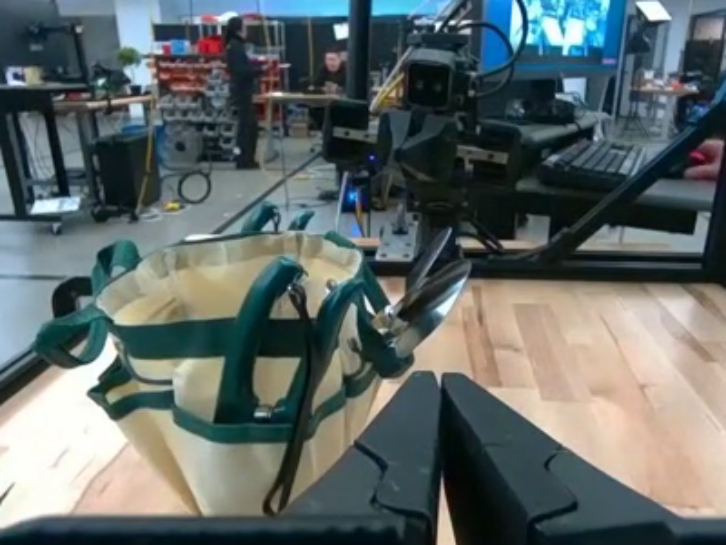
1. Checking: how far is the surface at (x=42, y=224) from my camera right now?
about 11.0 ft
2. State how much farther from the camera the surface at (x=654, y=9) is than the surface at (x=480, y=522).
about 11.0 ft
3. Say whether the surface at (x=95, y=37) sits closer to the lens than the surface at (x=44, y=28) does.
no
4. What depth would a depth sensor at the camera report for the surface at (x=33, y=53)?
about 11.8 ft
5. Estimate the camera's range to the surface at (x=48, y=204).
about 11.4 ft
6. If you stretched a string from the surface at (x=33, y=53) straight to the surface at (x=42, y=224), how long would it be?
about 3.5 ft
